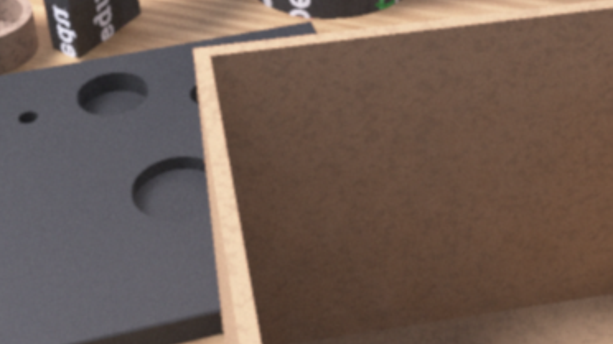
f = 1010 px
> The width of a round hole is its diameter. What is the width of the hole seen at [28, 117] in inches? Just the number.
0.2
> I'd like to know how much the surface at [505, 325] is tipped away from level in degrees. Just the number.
0
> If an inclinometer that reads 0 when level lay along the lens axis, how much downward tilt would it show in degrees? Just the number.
42
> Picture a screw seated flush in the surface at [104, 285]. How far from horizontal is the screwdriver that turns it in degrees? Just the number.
90
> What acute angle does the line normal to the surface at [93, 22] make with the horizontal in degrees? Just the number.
0
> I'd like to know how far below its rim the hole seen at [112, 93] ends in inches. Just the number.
0.3
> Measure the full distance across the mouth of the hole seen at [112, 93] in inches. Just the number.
0.9
